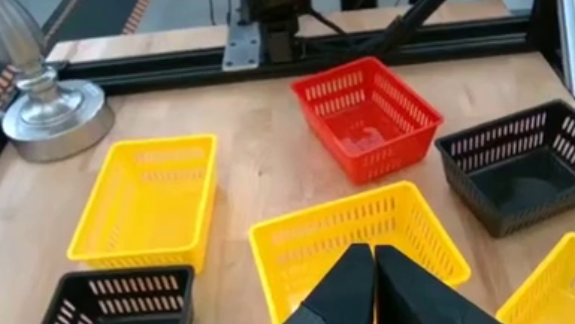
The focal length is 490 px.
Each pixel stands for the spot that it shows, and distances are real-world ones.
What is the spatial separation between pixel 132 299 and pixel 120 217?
0.105m

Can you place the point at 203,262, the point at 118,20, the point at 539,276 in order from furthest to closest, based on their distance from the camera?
1. the point at 118,20
2. the point at 203,262
3. the point at 539,276

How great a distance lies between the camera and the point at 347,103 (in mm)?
603

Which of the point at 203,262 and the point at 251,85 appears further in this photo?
the point at 251,85

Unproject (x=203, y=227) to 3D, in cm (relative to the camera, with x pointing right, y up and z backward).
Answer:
(-7.5, -6.0, -44.4)

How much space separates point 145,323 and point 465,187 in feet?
1.028

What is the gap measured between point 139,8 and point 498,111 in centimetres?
270.2

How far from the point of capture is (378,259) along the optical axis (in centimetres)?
9.6

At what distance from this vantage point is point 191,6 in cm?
283.9

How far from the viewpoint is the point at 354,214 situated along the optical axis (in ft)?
1.417

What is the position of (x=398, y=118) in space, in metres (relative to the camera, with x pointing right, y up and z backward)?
(0.130, 0.050, -0.560)

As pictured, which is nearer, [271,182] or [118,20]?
[271,182]

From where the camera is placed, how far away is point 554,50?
639mm

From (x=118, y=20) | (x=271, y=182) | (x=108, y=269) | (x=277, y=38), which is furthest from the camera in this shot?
(x=118, y=20)

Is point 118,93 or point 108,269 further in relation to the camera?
point 118,93

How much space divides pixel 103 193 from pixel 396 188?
280 mm

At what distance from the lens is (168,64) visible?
2.375 ft

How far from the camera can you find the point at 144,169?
1.756ft

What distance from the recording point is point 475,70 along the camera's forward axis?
0.644 meters

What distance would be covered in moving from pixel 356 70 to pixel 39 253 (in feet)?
1.313

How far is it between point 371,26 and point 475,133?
0.342 metres

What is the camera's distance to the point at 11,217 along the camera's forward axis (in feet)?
1.802

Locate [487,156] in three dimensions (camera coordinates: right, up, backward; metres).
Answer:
(0.212, 0.006, -0.497)
